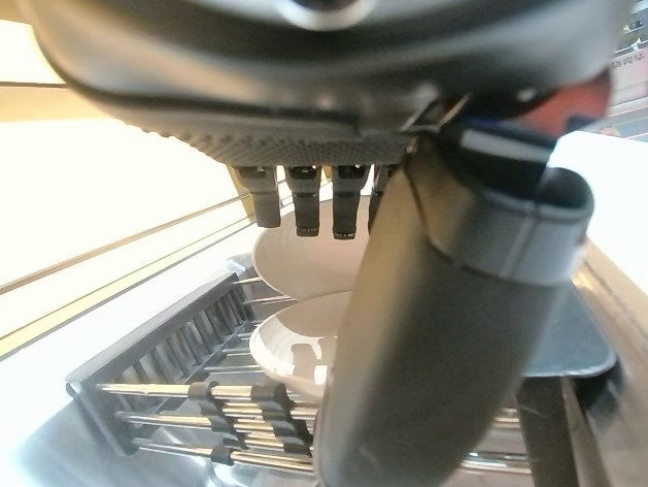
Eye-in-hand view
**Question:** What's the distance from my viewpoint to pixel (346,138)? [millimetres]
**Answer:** Somewhere near 61 millimetres.

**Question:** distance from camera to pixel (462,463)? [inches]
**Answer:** 2.8 inches, roughly.

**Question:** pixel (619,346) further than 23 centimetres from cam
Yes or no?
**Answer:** No

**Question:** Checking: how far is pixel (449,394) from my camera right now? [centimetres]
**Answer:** About 6.4 centimetres from the camera.

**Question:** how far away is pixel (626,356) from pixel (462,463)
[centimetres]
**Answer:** roughly 8.3 centimetres

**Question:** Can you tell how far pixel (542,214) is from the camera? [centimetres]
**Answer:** That's 5.0 centimetres.

